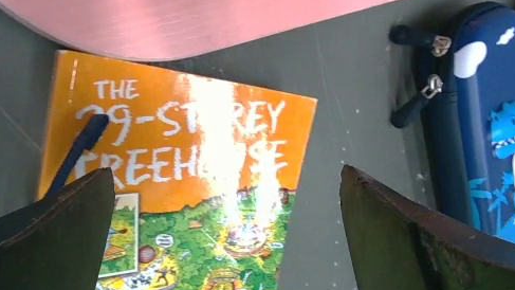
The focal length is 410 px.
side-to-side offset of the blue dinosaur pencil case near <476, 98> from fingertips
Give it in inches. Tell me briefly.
That's 6.5 inches right.
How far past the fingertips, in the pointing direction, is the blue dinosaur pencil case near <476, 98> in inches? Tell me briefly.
4.2 inches.
